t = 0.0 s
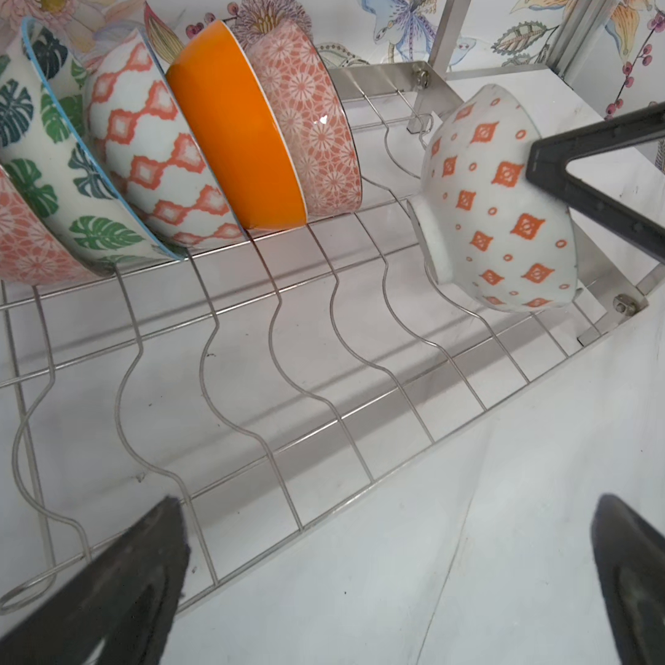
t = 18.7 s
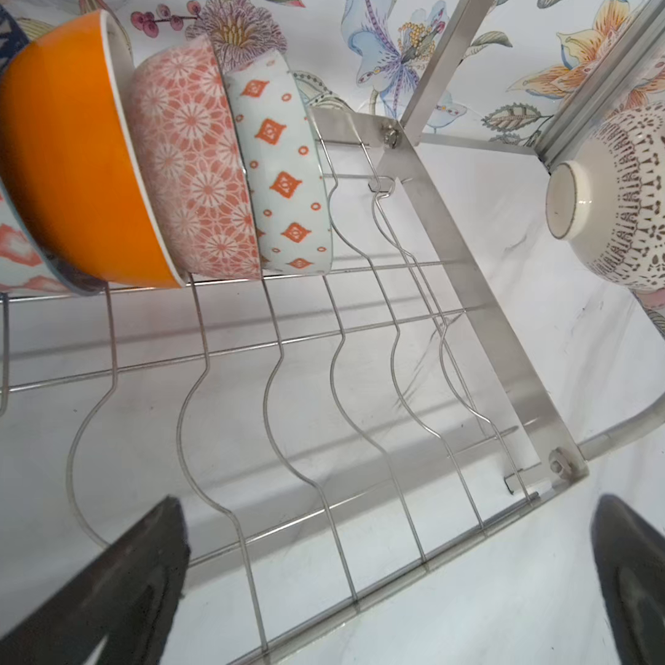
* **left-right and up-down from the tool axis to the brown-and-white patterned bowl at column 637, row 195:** 0.14m right, 0.03m up
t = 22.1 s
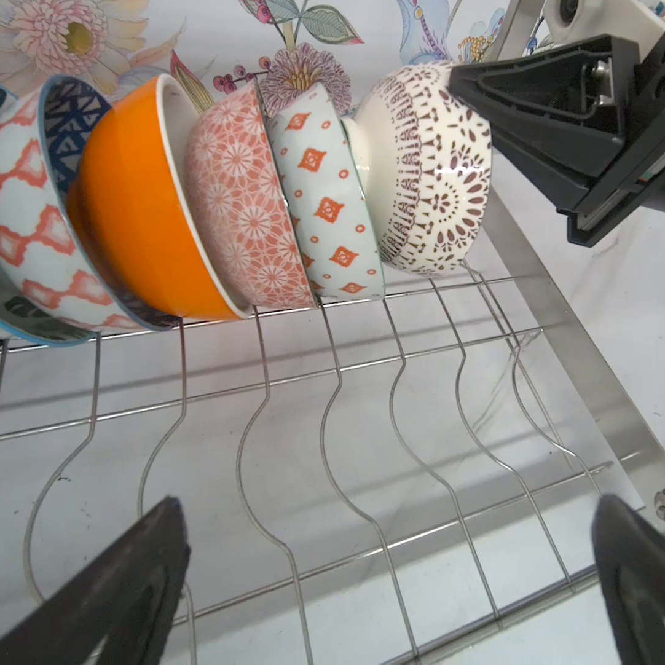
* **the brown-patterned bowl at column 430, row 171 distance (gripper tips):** 0.14m
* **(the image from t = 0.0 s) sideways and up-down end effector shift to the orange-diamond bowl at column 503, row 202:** 0.05m right, 0.04m up
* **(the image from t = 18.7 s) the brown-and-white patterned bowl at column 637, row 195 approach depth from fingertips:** 0.17m
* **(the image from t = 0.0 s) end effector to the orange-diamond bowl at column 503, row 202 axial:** 0.11m
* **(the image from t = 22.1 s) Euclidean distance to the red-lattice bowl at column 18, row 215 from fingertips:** 0.17m
